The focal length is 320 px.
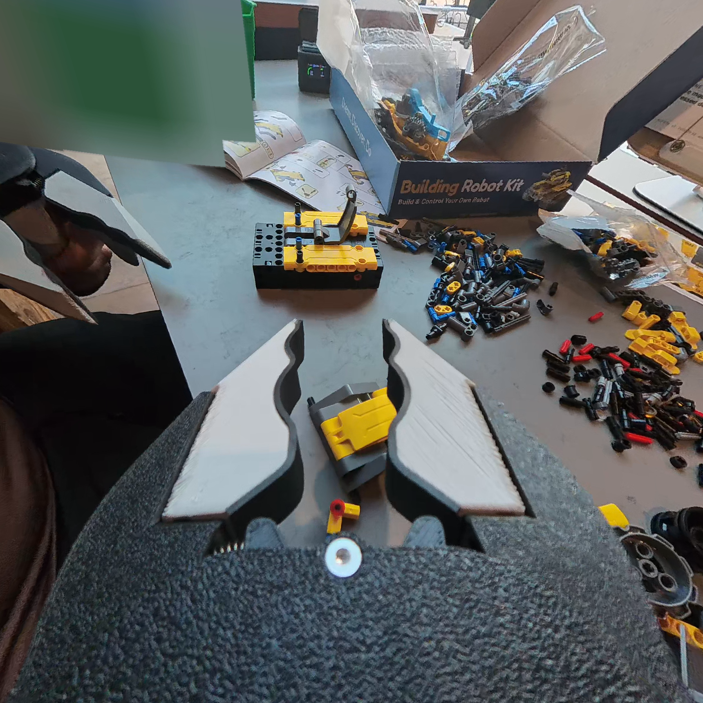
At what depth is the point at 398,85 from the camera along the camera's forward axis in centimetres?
41.5

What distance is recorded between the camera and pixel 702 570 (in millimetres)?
172

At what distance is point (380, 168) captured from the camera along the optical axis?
1.127ft

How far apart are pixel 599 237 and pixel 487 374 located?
21.4 cm

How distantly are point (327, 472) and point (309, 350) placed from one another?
0.088 meters

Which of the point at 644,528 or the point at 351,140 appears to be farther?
the point at 351,140

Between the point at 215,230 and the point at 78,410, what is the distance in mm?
212

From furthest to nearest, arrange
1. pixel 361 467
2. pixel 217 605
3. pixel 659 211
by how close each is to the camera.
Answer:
pixel 659 211 > pixel 361 467 > pixel 217 605

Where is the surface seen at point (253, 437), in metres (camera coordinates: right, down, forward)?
(-0.024, 0.021, 0.077)

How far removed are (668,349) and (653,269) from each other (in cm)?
8.0

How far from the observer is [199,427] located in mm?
80

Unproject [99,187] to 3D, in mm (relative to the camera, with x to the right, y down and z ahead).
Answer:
(-185, -121, 230)

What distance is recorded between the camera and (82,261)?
26.2 cm

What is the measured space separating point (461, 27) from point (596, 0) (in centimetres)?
517.2

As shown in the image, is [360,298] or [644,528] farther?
[360,298]

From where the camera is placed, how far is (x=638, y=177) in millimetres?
495

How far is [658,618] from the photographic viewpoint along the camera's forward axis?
0.495 feet

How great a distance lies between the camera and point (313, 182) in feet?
1.171

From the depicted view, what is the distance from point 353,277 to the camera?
0.266 metres

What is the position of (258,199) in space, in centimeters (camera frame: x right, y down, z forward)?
(-10.0, -16.3, 33.9)

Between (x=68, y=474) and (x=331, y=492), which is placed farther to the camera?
(x=68, y=474)

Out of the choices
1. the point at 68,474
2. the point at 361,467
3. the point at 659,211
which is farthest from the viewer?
the point at 659,211

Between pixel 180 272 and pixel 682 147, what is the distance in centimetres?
54.3
